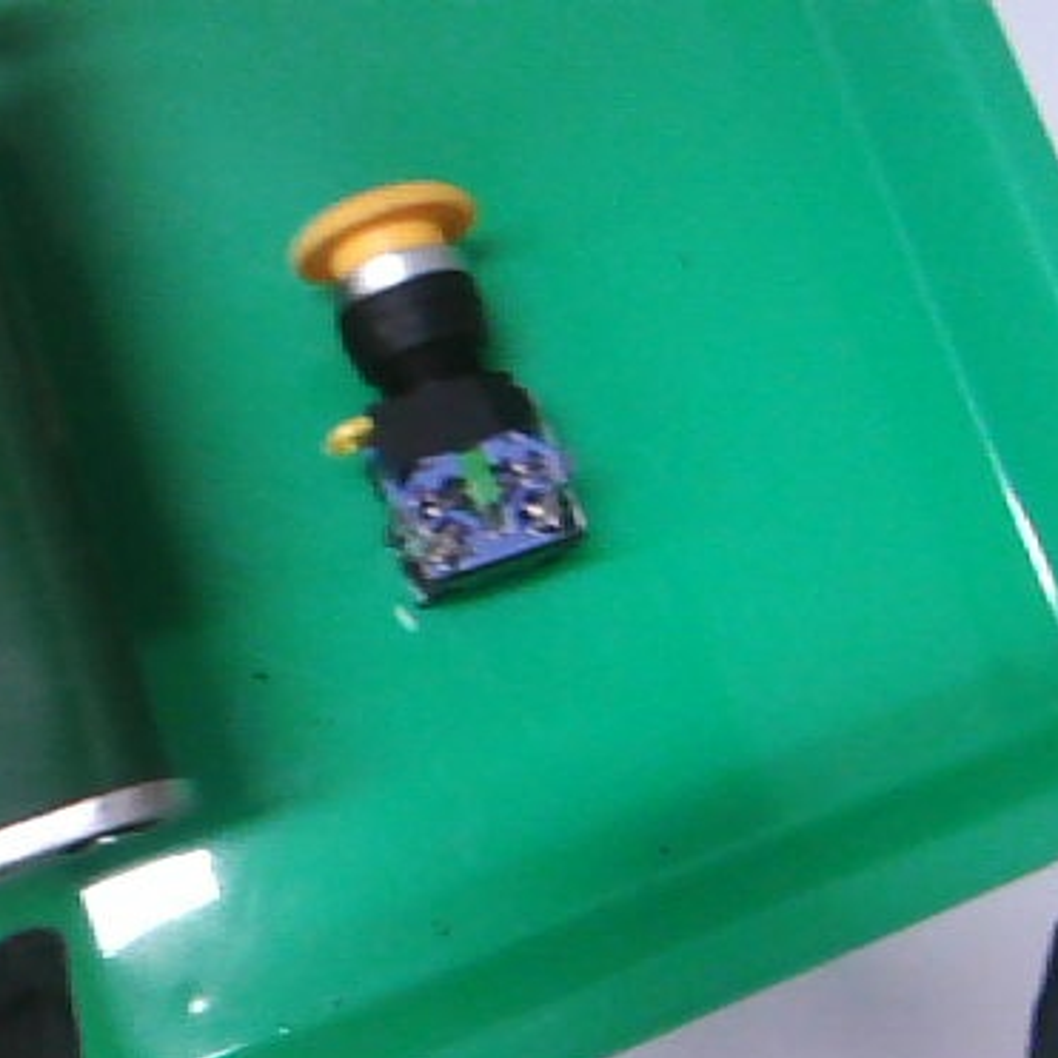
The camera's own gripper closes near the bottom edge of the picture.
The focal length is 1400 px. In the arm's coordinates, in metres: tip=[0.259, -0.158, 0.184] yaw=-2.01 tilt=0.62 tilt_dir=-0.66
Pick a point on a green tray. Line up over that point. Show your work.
Green tray: at (894, 634)
Where the gripper would land: (471, 1019)
Error right in the image ≈ 0.095 m
Error up in the image ≈ 0.079 m
Image right, in the arm's axes = (cos(yaw), sin(yaw)) = (cos(-2.01), sin(-2.01)) = (-0.425, -0.905)
Image up, in the arm's axes = (-sin(yaw), cos(yaw)) = (0.905, -0.425)
Move = error right × image right + error up × image up = 0.095 × (-0.425, -0.905) + 0.079 × (0.905, -0.425) = (0.031, -0.120) m
Goal = tip + move = (0.259, -0.158) + (0.031, -0.120) = (0.290, -0.278) m
Length of the move = √(0.031² + (-0.120)²) = 0.124 m
Lined up to begin with (within 0.02 m)? 0.124 ≥ 0.02, so no
